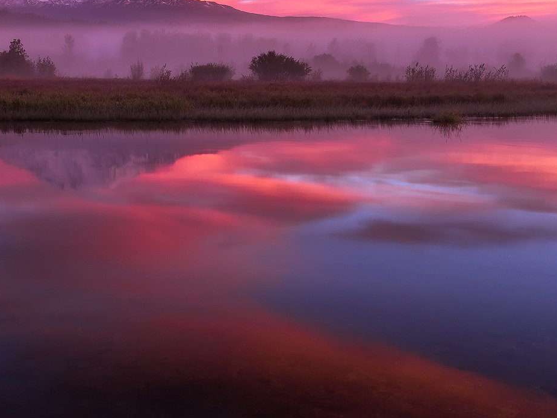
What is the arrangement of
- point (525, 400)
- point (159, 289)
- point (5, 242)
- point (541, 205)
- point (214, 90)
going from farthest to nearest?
point (214, 90) > point (541, 205) > point (5, 242) > point (159, 289) > point (525, 400)

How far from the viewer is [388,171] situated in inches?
580

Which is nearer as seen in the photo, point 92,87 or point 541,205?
point 541,205

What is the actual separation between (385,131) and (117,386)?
20.6m

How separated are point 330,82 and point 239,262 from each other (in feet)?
152

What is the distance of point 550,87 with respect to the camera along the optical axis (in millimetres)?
52982

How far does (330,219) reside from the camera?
10.1 meters

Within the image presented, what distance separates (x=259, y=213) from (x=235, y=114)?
19.3 metres

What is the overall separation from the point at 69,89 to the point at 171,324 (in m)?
38.6

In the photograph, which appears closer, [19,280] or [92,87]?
[19,280]

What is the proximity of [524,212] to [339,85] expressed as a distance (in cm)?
3928

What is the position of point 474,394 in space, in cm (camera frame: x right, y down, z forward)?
(128, 122, 471)

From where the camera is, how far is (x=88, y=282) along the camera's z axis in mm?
7004

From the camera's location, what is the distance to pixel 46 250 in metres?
8.20

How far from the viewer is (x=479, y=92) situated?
40.0 meters

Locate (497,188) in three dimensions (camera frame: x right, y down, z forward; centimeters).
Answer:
(389, -36, 1285)

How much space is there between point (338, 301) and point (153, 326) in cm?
176

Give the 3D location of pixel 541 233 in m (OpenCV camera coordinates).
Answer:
(3.37, 0.32, 9.27)

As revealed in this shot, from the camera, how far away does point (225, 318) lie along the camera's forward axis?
20.0 feet

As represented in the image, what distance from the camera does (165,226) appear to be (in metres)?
9.52

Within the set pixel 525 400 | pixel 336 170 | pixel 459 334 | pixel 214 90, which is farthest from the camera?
pixel 214 90

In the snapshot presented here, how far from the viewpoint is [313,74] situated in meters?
70.4

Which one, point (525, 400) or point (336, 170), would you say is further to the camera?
point (336, 170)
